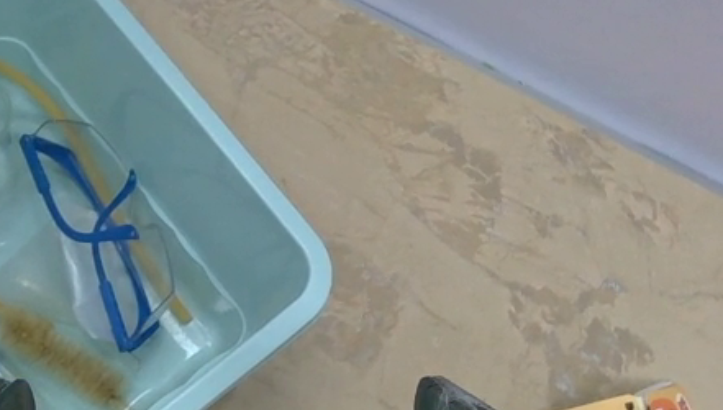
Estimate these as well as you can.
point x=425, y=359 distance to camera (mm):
501
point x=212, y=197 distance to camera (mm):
376
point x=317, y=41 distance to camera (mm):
591
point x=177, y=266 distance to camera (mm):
447
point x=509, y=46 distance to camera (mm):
641
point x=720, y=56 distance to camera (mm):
595
